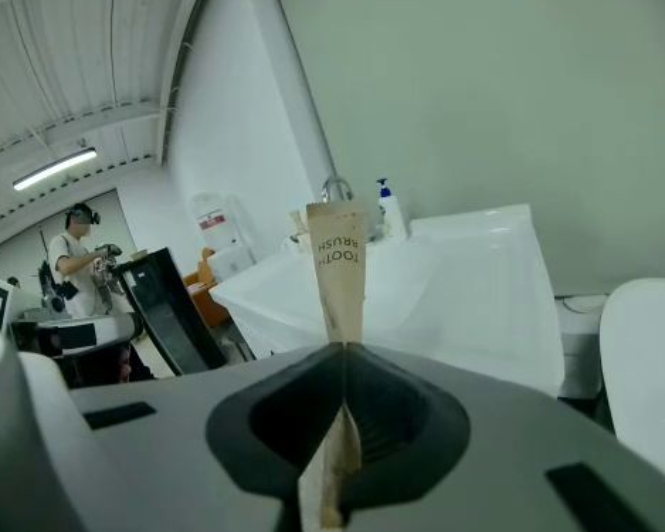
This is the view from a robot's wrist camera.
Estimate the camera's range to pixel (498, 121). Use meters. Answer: 0.437 metres
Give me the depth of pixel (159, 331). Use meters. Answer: 1.260 metres
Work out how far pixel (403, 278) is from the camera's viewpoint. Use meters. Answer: 0.632 metres
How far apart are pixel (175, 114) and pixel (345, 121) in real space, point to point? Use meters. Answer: 2.489 metres
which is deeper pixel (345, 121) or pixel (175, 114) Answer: Pixel (175, 114)
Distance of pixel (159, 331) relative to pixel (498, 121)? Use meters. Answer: 2.063 metres
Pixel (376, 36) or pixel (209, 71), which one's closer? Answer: Pixel (376, 36)
